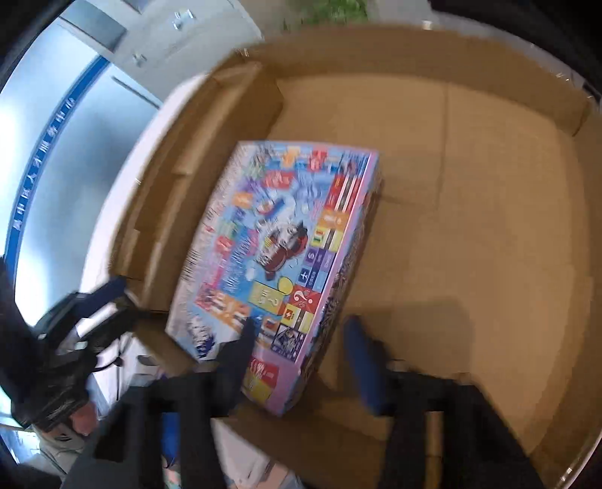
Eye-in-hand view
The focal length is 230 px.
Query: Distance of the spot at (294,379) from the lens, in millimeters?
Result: 134 millimeters
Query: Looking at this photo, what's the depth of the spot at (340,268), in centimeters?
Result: 13.8 centimeters
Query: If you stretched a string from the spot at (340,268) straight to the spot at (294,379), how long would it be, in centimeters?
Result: 7.7 centimeters
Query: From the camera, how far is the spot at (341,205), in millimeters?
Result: 144 millimeters
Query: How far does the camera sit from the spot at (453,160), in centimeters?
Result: 16.0 centimeters
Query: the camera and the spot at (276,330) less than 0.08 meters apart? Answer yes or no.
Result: no
